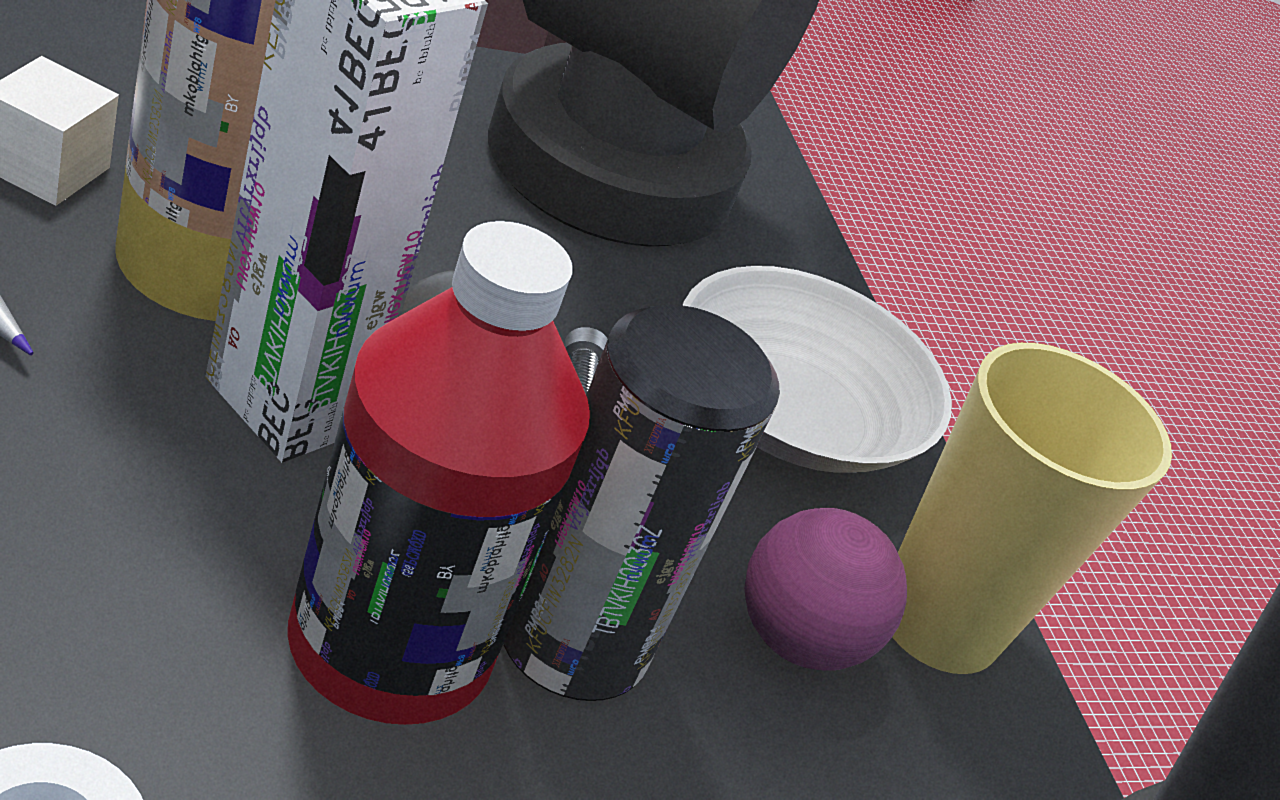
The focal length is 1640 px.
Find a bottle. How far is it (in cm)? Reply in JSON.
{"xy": [441, 486], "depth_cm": 44.7}
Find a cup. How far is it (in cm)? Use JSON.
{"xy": [1021, 502], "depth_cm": 54.4}
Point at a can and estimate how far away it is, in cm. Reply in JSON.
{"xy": [641, 497], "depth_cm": 47.9}
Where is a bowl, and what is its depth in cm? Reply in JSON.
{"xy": [833, 369], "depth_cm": 71.5}
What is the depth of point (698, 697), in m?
0.561
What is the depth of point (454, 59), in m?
0.501
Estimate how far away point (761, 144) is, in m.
0.852
